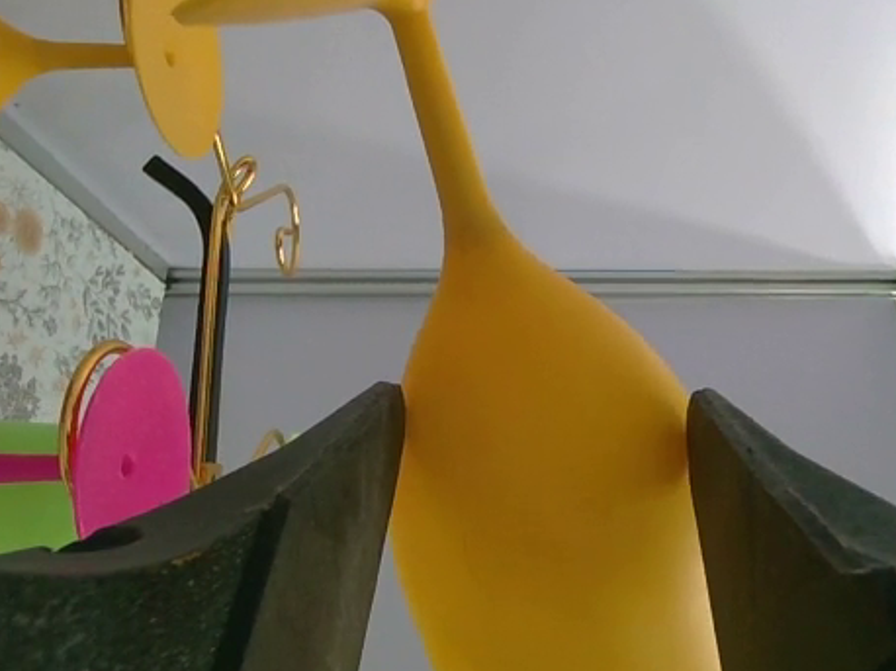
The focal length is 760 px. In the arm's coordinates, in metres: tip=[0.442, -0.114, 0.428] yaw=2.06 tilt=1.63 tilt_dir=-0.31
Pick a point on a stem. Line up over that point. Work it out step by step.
Stem: pixel (468, 218)
Spot straight below the gripper: (428, 404)
Gap right in the image ≈ -0.002 m
Gap up in the image ≈ -0.036 m (as if seen from straight overhead; perspective puts the point's pixel above the landing spot)
Image right, in the arm's axes = (cos(yaw), sin(yaw)) = (cos(2.06), sin(2.06)) = (-0.470, 0.883)
Image up, in the arm's axes = (-sin(yaw), cos(yaw)) = (-0.883, -0.470)
Move = gap right × image right + gap up × image up = -0.002 × (-0.470, 0.883) + (-0.036) × (-0.883, -0.470) = (0.033, 0.015) m
New position = tip + move = (0.442, -0.114) + (0.033, 0.015) = (0.475, -0.099) m
Distance to move = √(0.033² + 0.015²) = 0.036 m
Already lined up (within 0.02 m)? 0.036 ≥ 0.02, so no
